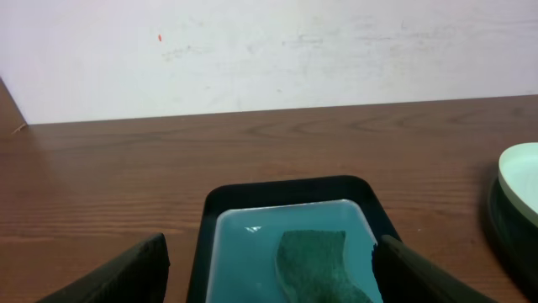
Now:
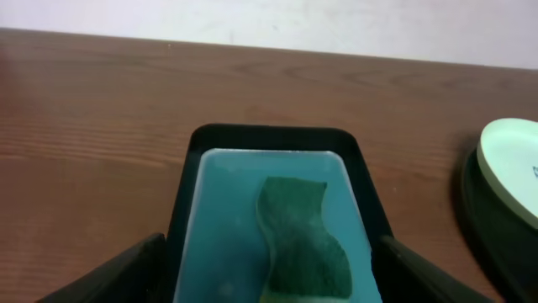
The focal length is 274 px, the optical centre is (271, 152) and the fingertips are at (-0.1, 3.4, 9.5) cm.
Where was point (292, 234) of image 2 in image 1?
[315, 290]
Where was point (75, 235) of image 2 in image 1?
out of view
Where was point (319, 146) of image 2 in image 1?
[333, 194]
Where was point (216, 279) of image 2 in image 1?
out of view
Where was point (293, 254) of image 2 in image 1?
out of view
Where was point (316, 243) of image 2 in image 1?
[342, 297]
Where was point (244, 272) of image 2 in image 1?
out of view
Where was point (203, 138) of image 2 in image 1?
[217, 201]
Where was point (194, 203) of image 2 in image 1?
[212, 268]
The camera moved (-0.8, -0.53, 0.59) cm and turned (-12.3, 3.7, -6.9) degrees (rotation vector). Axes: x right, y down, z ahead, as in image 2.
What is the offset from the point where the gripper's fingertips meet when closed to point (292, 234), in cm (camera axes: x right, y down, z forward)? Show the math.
In image 1: (315, 290)
Lens distortion: small
With the camera's turn undone = (315, 290) rotated by (12.3, -3.7, 6.9) degrees = (282, 225)
Parallax in x = 282 - 292 = -10 px
Pixels from centre = 282 - 271 = 11 px
Depth = (focal length * move right - pixels from centre * move ahead) / parallax = (274 * (-0.8) - 11 * 0.59) / (-10) = (-219.2 - 6.49) / (-10) = -225.69 / (-10) = 22.6 cm
Right of the camera = (x - centre x) * depth / focal length = (292 - 271) * 22.6 / 274 = 1.7 cm
Down from the camera = (y - centre y) * depth / focal length = (234 - 152) * 22.6 / 274 = 6.8 cm
From the fingertips = (right, down, depth) - fingertips = (1.7, 6.8, 22.6) - (-0.1, 3.4, 9.5) = (1.8, 3.4, 13.1) cm
Between the fingers? no
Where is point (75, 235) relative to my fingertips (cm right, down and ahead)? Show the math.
In image 1: out of view, so can't triangulate
Estimated depth ~ 24.6 cm
Right of the camera ~ -17.9 cm
Down from the camera ~ 7.6 cm
From the fingertips = (right, down, depth) - fingertips = (-17.9, 7.6, 24.6) - (-0.1, 3.4, 9.5) = (-17.8, 4.2, 15.1) cm
Between the fingers? no
